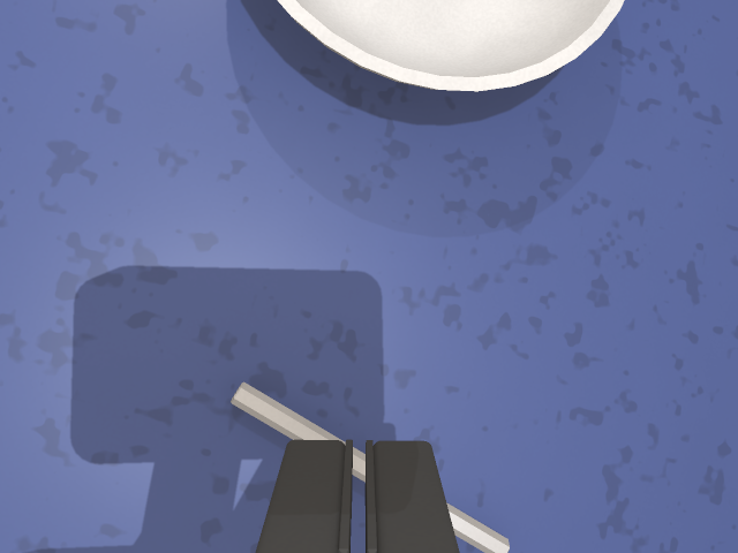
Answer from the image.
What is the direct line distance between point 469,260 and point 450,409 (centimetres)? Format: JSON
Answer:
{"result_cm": 3.5}
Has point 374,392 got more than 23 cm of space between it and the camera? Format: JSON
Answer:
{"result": false}
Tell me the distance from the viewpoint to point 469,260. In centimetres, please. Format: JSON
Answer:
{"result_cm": 15.3}
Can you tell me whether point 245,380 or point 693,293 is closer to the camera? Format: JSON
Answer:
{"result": "point 245,380"}
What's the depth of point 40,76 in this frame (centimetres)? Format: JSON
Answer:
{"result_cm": 13.7}
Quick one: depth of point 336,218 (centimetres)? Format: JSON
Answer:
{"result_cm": 14.7}
